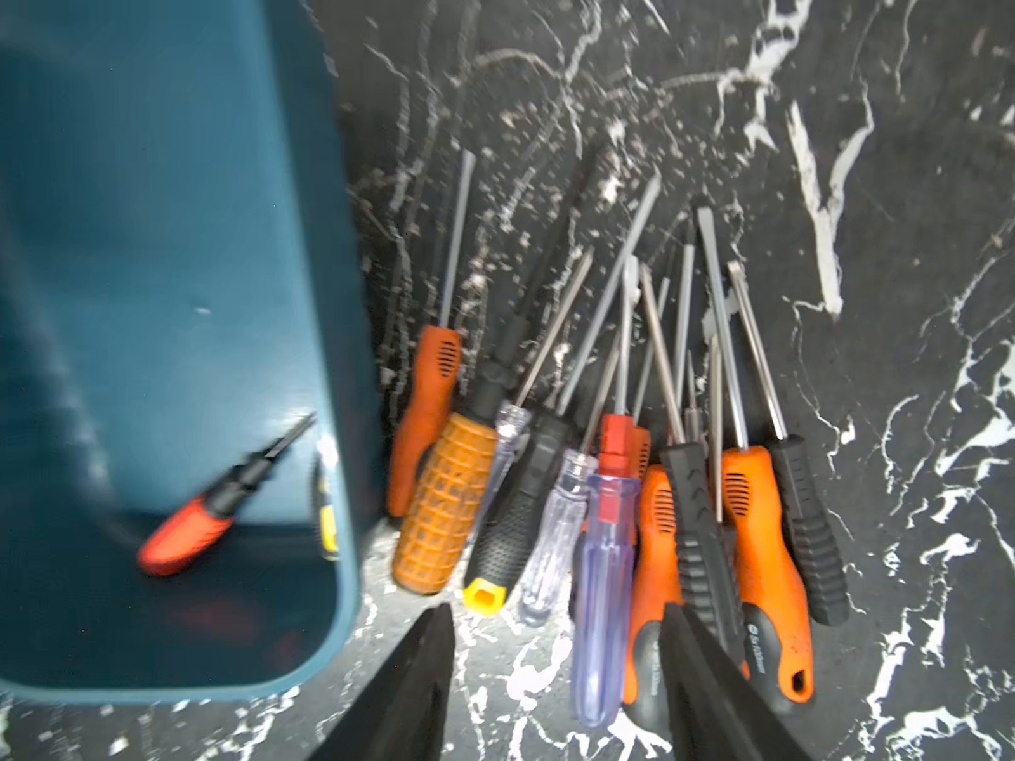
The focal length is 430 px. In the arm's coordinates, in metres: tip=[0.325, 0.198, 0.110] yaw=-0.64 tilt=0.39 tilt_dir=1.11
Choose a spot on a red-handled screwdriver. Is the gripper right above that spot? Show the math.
Red-handled screwdriver: at (186, 535)
Going straight down, the gripper lands at: (578, 493)
Error right in the image ≈ -0.174 m
Error up in the image ≈ -0.020 m
Image right, in the arm's axes = (cos(yaw), sin(yaw)) = (cos(-0.64), sin(-0.64)) = (0.802, -0.597)
Image up, in the arm's axes = (-sin(yaw), cos(yaw)) = (0.597, 0.802)
Move = error right × image right + error up × image up = -0.174 × (0.802, -0.597) + (-0.020) × (0.597, 0.802) = (-0.151, 0.088) m
Goal = tip + move = (0.325, 0.198) + (-0.151, 0.088) = (0.174, 0.286) m
Distance to move = √((-0.151)² + 0.088²) = 0.175 m
Lined up (within 0.02 m)? 0.175 ≥ 0.02, so no
